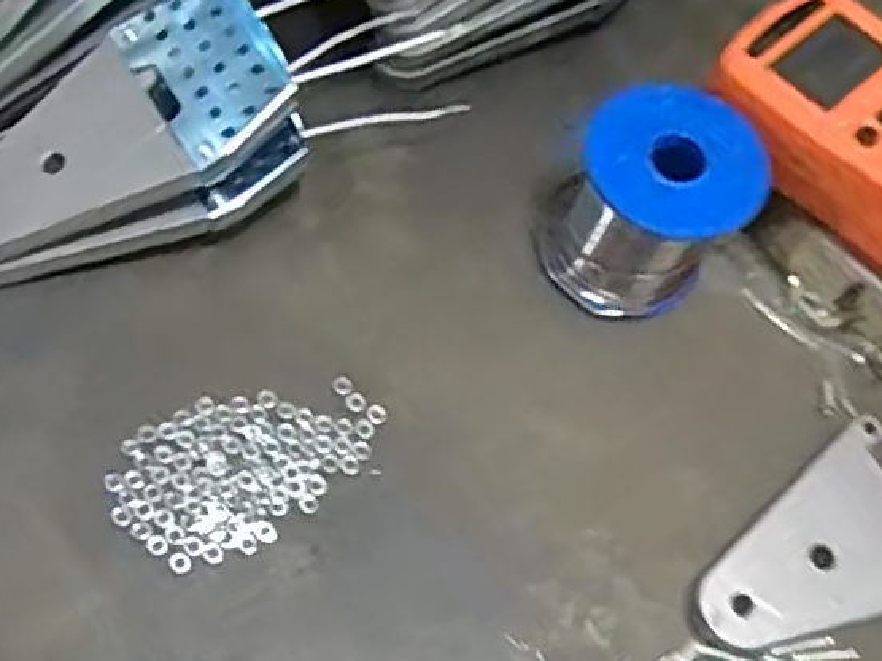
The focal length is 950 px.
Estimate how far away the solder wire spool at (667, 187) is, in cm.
36.2
